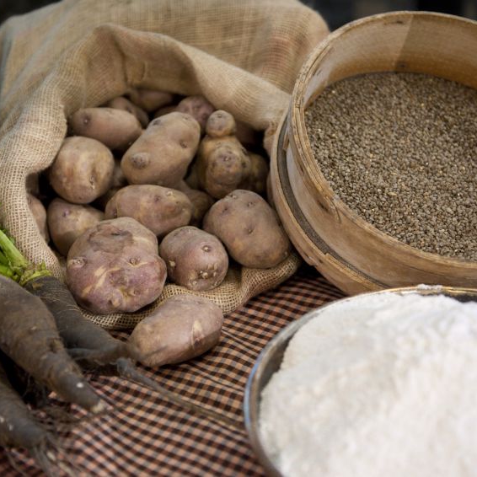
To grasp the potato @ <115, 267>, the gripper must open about 87 millimetres.
